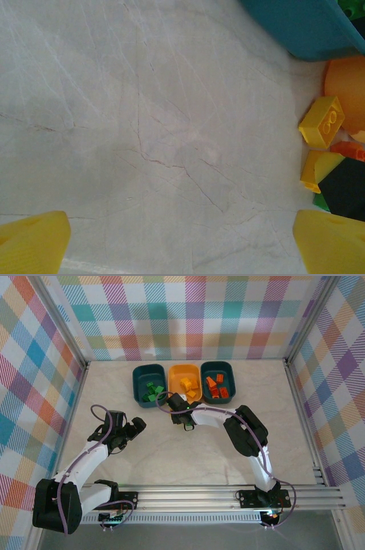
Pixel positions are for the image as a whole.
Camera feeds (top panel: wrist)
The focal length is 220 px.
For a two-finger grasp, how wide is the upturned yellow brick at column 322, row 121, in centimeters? Approximately 3.9 centimeters
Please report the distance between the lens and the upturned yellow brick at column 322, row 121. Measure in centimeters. Approximately 22.9 centimeters
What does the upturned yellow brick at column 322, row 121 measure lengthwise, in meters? Approximately 0.057 meters
